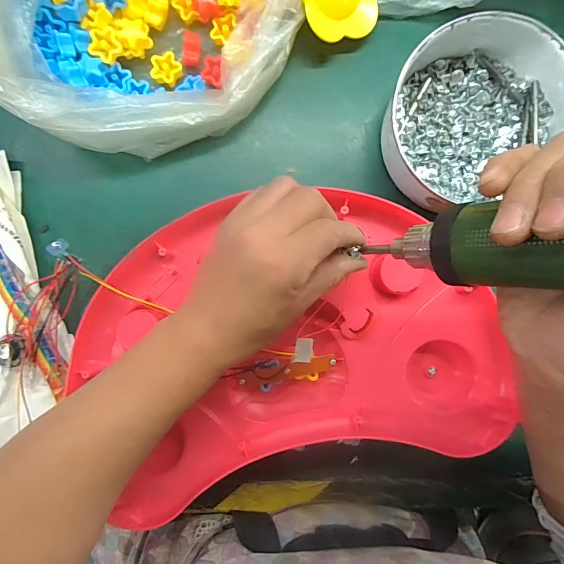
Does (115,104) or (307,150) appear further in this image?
(307,150)

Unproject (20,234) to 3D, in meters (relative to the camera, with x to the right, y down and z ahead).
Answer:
(-0.220, -0.040, 0.318)

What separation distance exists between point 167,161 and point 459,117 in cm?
25.8

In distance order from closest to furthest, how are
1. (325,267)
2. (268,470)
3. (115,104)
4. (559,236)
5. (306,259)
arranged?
1. (559,236)
2. (306,259)
3. (325,267)
4. (115,104)
5. (268,470)

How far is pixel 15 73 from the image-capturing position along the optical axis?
0.934 feet

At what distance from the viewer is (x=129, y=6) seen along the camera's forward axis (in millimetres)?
316

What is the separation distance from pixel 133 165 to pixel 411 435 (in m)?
0.323

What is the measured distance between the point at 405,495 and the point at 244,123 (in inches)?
14.10

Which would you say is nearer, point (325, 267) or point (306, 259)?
point (306, 259)

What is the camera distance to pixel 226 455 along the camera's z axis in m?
0.286

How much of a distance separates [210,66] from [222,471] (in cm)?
33.0

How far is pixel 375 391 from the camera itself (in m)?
0.296

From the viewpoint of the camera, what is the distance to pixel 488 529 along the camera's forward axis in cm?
59.7

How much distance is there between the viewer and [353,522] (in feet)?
0.975

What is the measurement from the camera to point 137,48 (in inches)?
12.60

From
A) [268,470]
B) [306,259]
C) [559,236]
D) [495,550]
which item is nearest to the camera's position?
[559,236]

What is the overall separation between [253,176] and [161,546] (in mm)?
341

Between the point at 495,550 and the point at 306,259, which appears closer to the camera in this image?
the point at 306,259

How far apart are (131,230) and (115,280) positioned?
2.73 inches

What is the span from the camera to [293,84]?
339 mm

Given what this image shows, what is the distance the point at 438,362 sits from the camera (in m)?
0.317

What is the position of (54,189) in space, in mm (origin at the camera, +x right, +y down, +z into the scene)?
(-201, -81, 336)

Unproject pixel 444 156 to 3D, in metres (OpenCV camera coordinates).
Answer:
(0.140, -0.108, 0.330)
